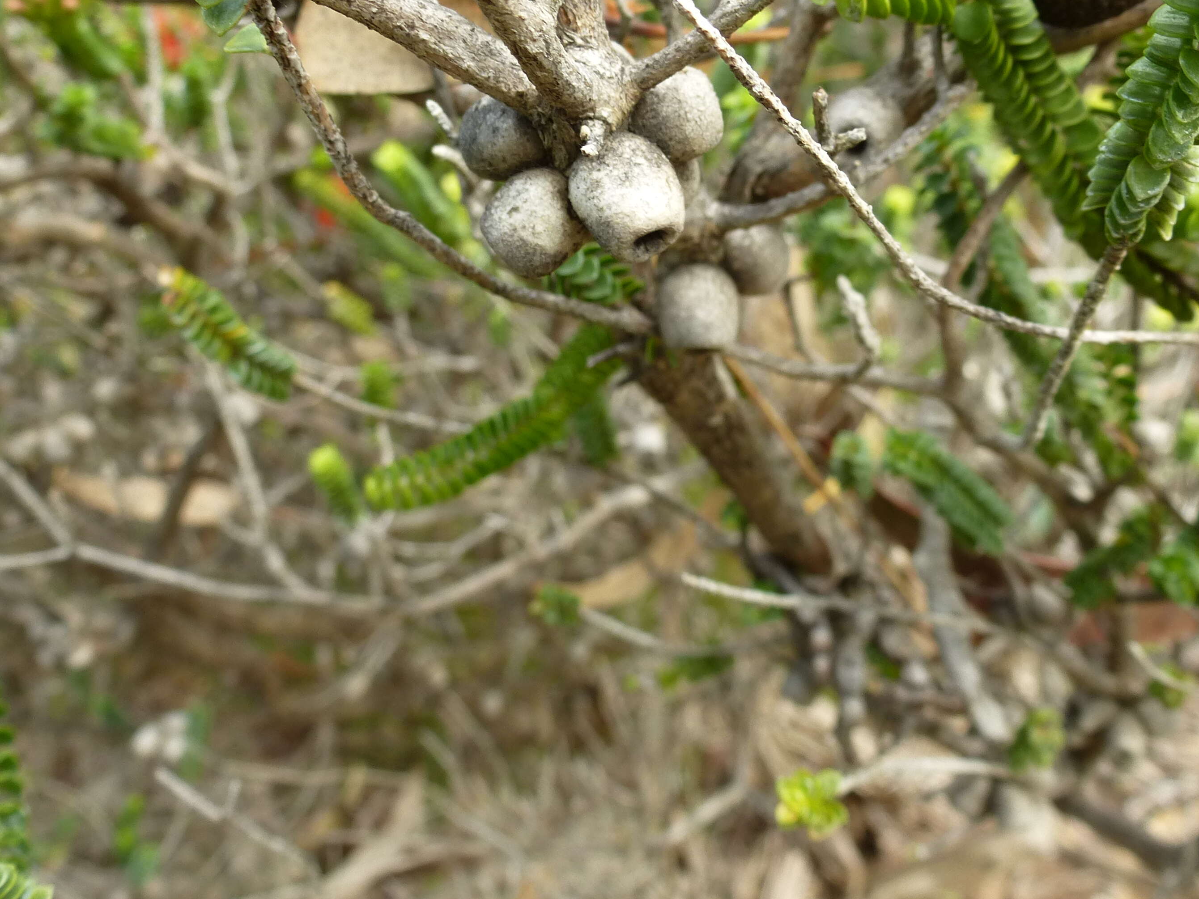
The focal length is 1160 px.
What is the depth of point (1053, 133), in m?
0.120
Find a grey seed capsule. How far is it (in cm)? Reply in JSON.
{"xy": [628, 197], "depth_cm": 9.5}
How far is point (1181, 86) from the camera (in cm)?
9.0
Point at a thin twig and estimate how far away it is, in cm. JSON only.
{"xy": [927, 279], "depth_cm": 11.0}
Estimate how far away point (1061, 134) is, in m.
0.121
